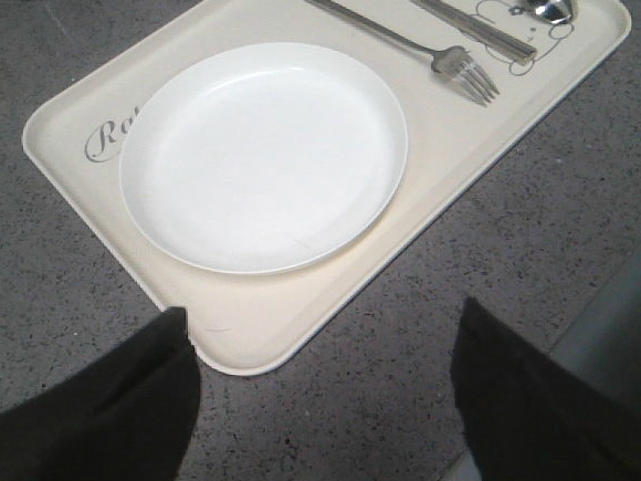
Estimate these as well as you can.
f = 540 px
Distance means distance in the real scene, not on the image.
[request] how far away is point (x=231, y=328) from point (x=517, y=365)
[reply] I'd say 0.236 meters.
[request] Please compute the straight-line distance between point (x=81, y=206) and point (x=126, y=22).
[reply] I get 0.190 meters.
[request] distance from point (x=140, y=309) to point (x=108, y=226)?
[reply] Roughly 0.065 meters in a straight line.
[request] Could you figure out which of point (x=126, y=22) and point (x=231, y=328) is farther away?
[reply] I think point (x=126, y=22).
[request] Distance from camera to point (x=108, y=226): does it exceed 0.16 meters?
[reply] yep
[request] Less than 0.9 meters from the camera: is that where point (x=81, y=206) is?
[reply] yep
